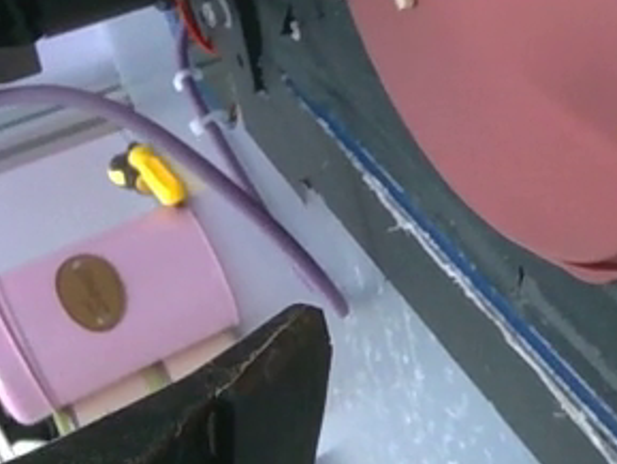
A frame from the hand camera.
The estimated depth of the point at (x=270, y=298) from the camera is 58.6 cm.
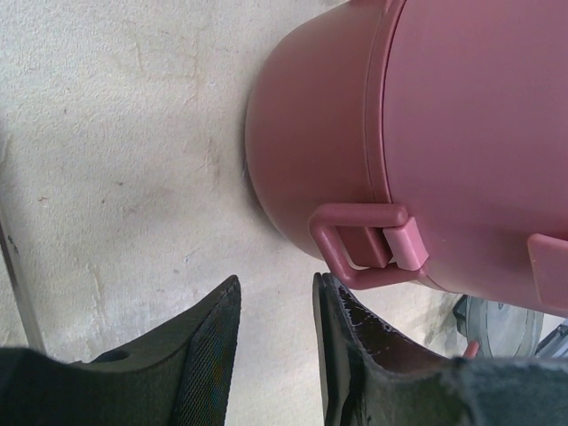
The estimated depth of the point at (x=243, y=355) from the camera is 21.9 cm.
